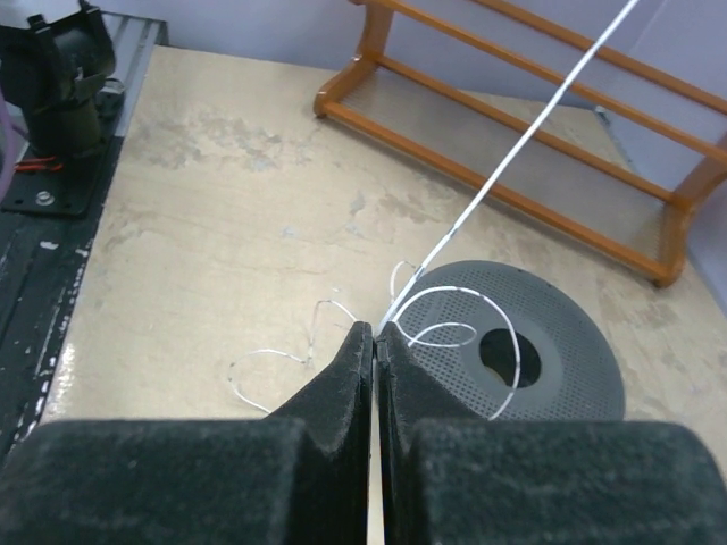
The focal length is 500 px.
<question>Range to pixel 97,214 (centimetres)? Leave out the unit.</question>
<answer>48.1</answer>
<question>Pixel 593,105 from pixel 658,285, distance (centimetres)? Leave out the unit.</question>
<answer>39.9</answer>
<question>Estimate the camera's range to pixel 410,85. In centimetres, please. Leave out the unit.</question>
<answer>75.1</answer>
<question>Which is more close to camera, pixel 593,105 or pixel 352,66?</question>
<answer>pixel 352,66</answer>
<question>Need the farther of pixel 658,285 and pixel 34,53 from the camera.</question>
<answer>pixel 658,285</answer>
